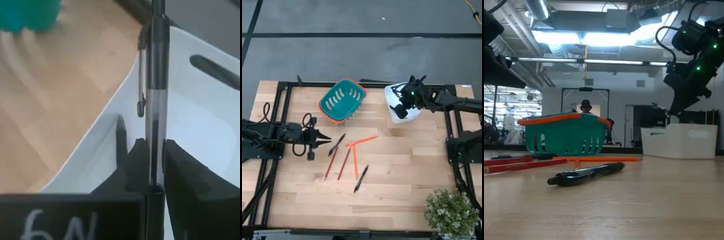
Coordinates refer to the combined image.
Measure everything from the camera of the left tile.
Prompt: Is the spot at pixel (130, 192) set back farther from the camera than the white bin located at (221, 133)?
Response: no

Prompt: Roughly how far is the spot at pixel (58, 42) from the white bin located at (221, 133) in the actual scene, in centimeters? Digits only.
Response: 21.6

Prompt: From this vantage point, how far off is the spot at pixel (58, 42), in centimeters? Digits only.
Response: 26.6

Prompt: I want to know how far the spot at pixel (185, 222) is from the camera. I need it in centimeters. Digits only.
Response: 7.1

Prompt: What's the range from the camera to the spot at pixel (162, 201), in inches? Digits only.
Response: 3.5

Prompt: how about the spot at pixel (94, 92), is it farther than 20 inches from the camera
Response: no

